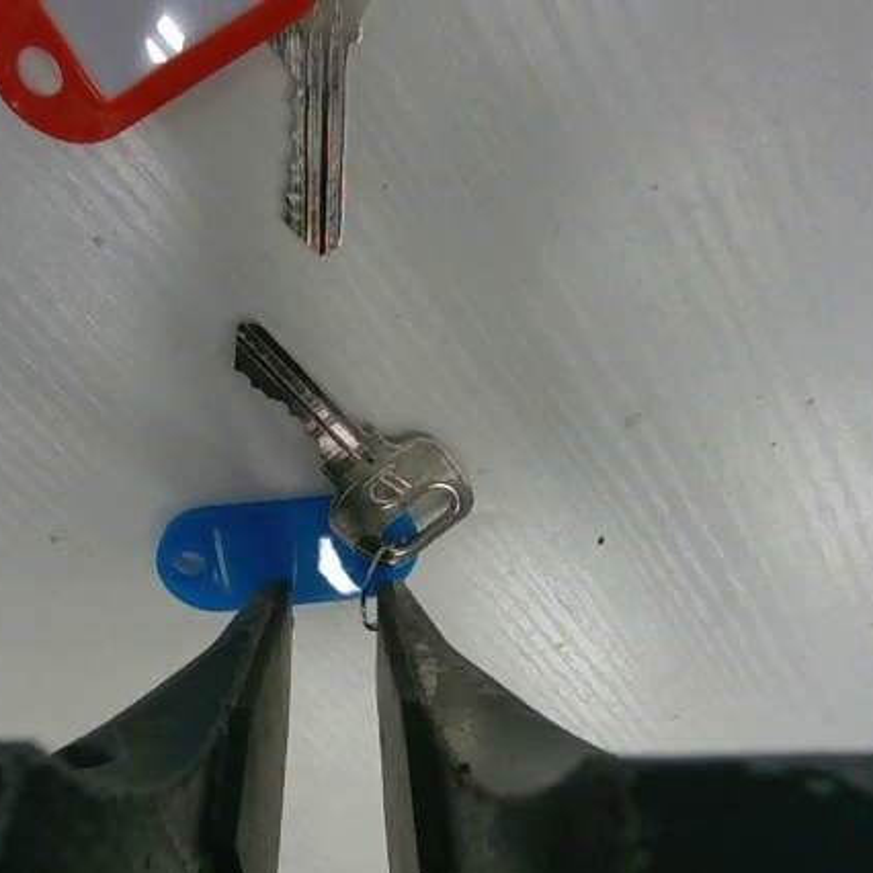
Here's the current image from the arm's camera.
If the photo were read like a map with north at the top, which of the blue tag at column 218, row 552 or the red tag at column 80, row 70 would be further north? The red tag.
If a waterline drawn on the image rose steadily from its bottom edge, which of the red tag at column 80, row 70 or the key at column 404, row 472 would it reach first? The key.
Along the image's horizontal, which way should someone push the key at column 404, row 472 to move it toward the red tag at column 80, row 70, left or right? Left.
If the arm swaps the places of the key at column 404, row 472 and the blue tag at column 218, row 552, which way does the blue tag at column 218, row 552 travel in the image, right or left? Right.
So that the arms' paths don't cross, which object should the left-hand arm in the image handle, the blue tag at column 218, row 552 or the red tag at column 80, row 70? The red tag.
